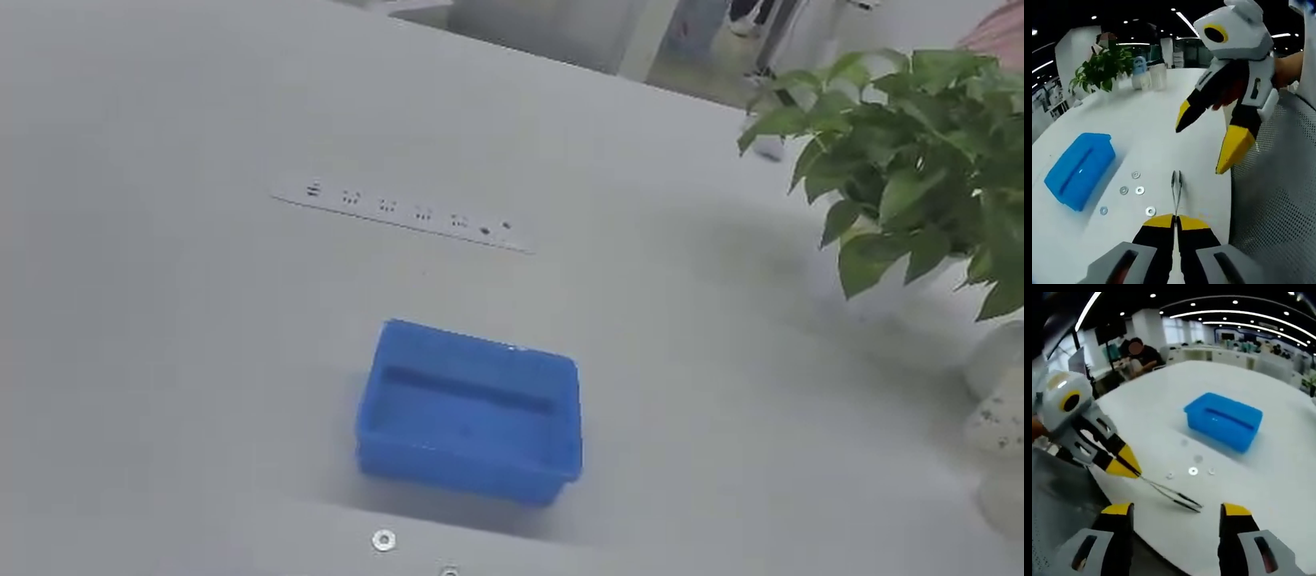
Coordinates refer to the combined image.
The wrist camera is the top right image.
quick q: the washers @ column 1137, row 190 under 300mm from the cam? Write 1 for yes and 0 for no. 1
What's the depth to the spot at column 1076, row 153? 245mm.
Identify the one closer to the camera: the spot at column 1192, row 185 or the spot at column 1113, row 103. The spot at column 1192, row 185.
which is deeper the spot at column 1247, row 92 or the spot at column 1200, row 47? The spot at column 1200, row 47.
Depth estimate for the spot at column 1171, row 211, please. 166mm.
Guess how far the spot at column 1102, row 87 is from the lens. 520mm.
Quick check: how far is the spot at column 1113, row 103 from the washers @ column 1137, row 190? 520mm.
